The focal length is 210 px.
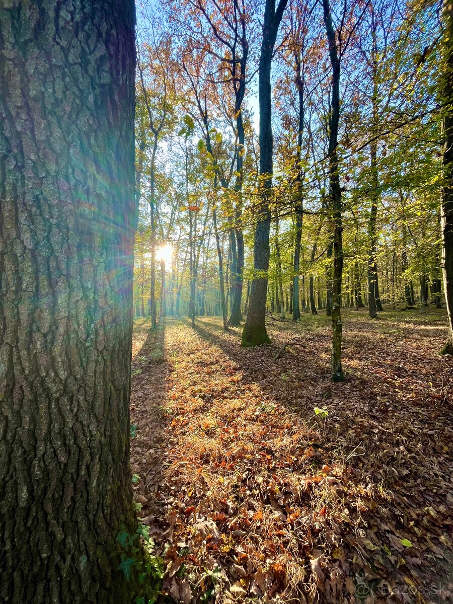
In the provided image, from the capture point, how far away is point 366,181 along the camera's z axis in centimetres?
386

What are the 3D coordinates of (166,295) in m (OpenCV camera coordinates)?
(-8.98, -1.02, 32.31)

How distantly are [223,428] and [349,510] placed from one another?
1893mm

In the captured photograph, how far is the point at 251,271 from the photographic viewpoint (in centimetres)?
850

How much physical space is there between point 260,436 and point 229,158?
15.1 m

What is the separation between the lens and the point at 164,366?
6.88 meters

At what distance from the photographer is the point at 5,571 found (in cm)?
109

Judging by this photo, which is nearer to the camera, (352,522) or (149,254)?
(352,522)

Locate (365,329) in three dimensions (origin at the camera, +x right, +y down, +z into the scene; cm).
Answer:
(674, 133, 1043)

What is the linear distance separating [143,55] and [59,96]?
14.3 metres

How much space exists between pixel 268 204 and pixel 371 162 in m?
2.33

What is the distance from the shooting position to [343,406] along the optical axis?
385 centimetres

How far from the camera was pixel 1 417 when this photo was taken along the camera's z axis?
107cm

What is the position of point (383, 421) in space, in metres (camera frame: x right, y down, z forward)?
(2.49, 1.90, 3.41)

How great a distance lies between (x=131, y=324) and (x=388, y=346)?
26.9 feet

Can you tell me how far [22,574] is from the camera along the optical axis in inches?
44.6

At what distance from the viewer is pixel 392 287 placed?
18.1 meters

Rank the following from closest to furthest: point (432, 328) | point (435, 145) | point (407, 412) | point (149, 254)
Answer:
point (407, 412) < point (435, 145) < point (432, 328) < point (149, 254)

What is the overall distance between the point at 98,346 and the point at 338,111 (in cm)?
583

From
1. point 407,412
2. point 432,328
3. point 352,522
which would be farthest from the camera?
point 432,328

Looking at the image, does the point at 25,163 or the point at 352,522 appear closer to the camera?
the point at 25,163

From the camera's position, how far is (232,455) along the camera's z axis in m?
2.98

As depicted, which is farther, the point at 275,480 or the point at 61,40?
the point at 275,480
